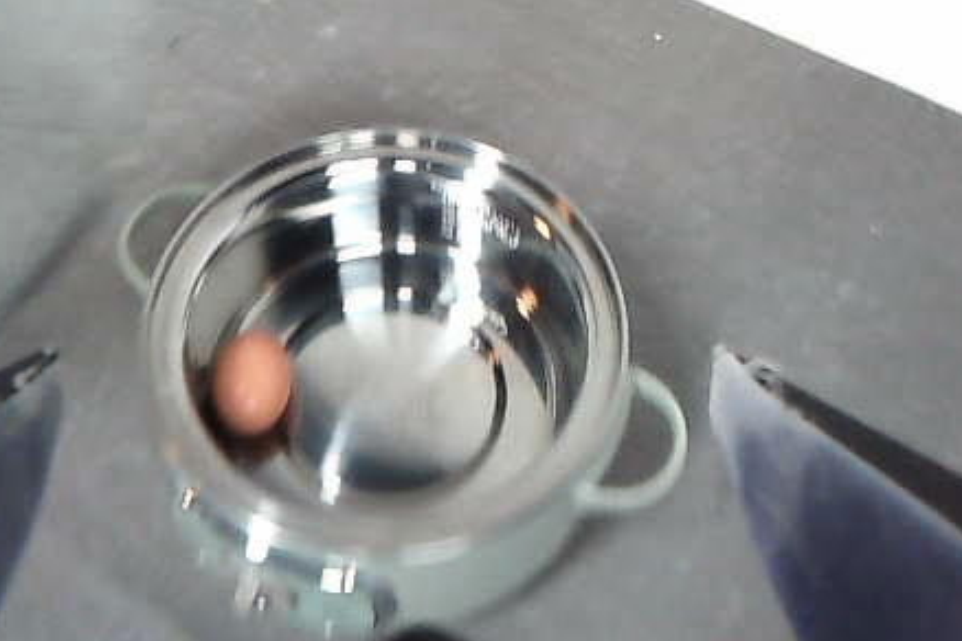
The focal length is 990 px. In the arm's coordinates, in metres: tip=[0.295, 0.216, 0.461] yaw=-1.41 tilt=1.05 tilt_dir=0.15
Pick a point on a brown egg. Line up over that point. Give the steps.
Brown egg: pixel (255, 378)
Spot straight below the gripper: below the image
Offset right in the image ≈ -0.068 m
Offset up in the image ≈ 0.179 m
Image right, in the arm's axes = (cos(yaw), sin(yaw)) = (cos(-1.41), sin(-1.41)) = (0.160, -0.987)
Image up, in the arm's axes = (-sin(yaw), cos(yaw)) = (0.987, 0.160)
Move = offset right × image right + offset up × image up = -0.068 × (0.160, -0.987) + 0.179 × (0.987, 0.160) = (0.166, 0.096) m
Goal = tip + move = (0.295, 0.216) + (0.166, 0.096) = (0.461, 0.312) m
Distance to move = √(0.166² + 0.096²) = 0.192 m
Lined up before moving (within 0.02 m)? 0.192 ≥ 0.02, so no
